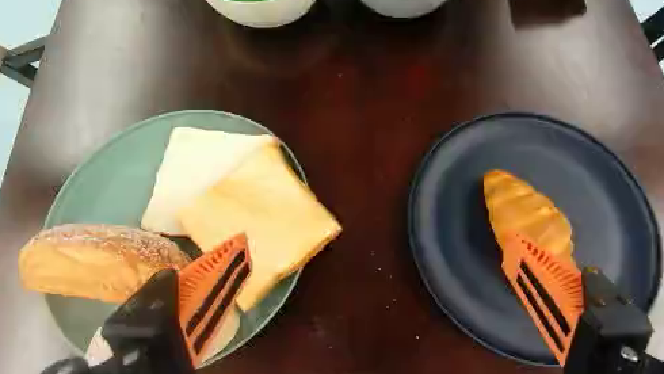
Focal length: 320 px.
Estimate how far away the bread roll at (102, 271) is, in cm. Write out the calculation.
Physical size ≈ 6.0 cm
Edges: (98, 299), (109, 225)
Size in the image = √((109 - 98)² + (299 - 225)²) = 75 px
Distance = focal length × physical size / size in the image = 320 × 6.0 / 75 = 25.6 cm
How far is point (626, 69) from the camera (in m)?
0.419
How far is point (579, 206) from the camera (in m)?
0.350
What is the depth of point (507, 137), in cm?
37.1
